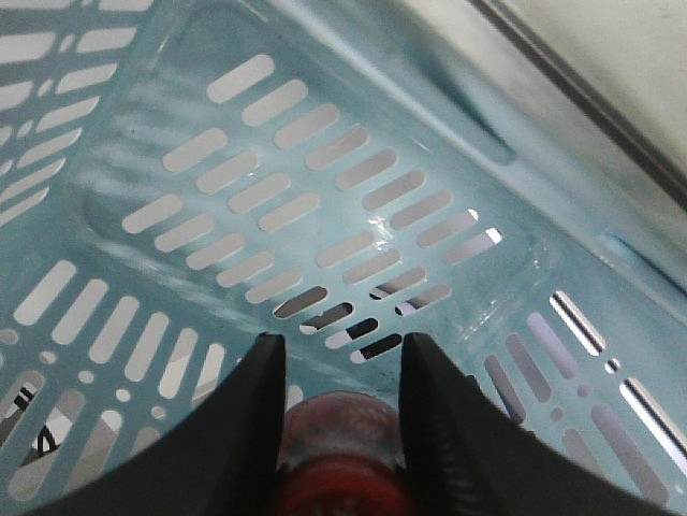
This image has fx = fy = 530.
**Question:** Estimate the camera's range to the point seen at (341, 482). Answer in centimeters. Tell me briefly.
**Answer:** It's about 9 centimeters away.

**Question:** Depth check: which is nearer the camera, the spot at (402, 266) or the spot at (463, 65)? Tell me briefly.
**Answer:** The spot at (463, 65), I think.

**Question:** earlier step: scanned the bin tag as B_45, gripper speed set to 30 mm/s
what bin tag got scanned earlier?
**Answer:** the bin tag scanned earlier was B_45.

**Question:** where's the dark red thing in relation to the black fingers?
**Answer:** the dark red thing is between the two black fingers.

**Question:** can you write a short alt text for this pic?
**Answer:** a black gripper with a dark red rounded object between its fingers, over a light blue slotted plastic basket.

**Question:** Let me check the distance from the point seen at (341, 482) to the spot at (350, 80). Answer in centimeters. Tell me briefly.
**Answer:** Approximately 20 centimeters.

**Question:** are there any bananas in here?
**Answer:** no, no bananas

